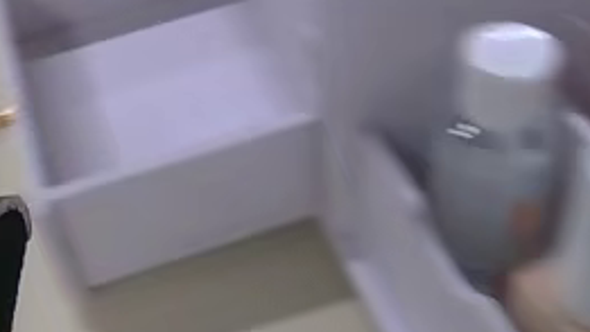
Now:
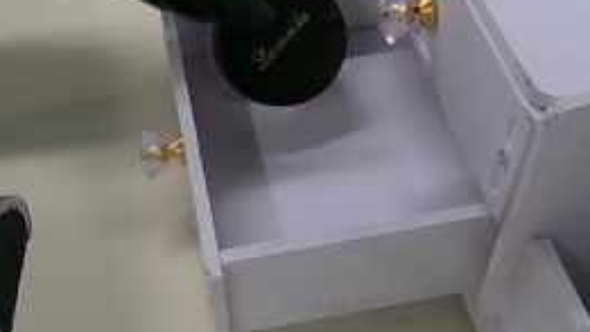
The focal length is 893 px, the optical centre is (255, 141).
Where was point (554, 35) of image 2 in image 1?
out of view
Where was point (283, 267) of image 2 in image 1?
[114, 198]
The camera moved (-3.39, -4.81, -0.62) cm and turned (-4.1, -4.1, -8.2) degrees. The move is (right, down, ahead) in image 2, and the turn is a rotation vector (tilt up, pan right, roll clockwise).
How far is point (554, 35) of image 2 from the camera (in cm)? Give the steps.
Match in image 1: out of view, so can't triangulate
Depth by eye ≈ 26.0 cm
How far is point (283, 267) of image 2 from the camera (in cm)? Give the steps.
Match in image 1: (114, 198)
Lens distortion: small
Corrected for the turn = (114, 198) rotated by (4.1, 4.1, 8.2) degrees = (177, 118)
Disparity in y = 118 − 267 = -149 px
Pixels from centre = 118 − 141 = -23 px
Depth = (focal length × move down − pixels from centre × move ahead) ÷ disparity = (893 × (-4.81) − (-23) × (-0.62)) ÷ (-149) = (-4295.33 − 14.26) ÷ (-149) = -4309.59 ÷ (-149) = 28.9 cm
